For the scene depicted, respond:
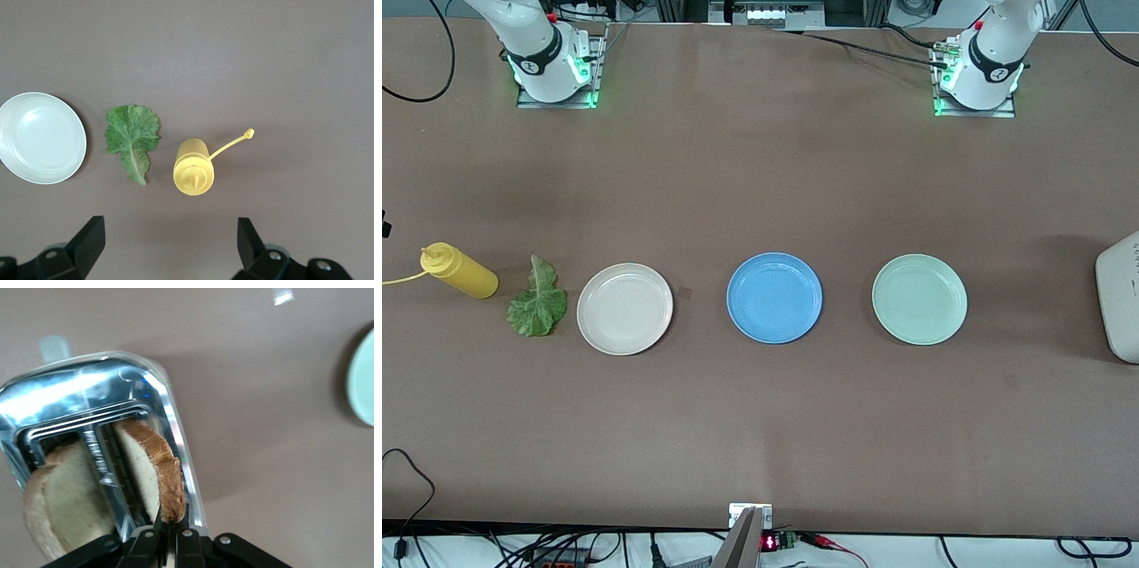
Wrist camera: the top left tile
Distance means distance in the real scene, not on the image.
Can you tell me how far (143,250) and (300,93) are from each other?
511 mm

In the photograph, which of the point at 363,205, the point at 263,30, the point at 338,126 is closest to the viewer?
the point at 263,30

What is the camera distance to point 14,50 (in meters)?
0.465

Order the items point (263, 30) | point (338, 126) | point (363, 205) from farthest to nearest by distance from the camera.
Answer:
point (363, 205) → point (338, 126) → point (263, 30)

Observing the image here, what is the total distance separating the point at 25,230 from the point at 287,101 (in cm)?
67.7

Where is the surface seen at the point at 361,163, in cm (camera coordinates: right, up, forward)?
(38.4, -4.9, 49.6)

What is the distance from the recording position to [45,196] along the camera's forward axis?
20.64 inches

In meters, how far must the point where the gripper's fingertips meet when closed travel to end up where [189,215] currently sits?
0.382

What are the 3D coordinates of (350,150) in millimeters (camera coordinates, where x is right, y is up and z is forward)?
(355, -20, 491)

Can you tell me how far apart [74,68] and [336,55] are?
54.1cm

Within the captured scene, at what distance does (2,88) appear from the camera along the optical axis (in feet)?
1.572

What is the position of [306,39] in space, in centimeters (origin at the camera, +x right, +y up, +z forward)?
(23.6, 20.5, 45.1)

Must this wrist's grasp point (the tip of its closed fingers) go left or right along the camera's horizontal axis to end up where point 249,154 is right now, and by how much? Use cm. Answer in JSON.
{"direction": "right", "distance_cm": 14.4}

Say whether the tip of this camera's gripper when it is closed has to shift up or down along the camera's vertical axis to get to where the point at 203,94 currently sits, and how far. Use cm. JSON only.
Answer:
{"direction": "up", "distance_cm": 15.8}

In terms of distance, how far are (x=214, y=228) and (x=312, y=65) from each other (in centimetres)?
41.8

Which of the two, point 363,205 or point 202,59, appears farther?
point 363,205

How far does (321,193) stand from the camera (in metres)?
0.511

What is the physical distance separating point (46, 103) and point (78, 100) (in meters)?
0.067

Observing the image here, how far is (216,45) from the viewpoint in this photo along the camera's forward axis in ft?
1.497

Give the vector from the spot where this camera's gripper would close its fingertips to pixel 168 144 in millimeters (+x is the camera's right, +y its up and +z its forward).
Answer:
(-33, 51, 334)

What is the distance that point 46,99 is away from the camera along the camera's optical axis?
46.6 centimetres

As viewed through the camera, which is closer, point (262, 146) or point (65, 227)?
point (262, 146)

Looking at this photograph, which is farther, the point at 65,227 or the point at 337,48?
the point at 65,227

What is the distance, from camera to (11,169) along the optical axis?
0.486 m

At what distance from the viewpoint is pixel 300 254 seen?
0.541 m

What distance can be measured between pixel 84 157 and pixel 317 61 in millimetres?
526

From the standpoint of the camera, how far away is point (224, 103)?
0.478m
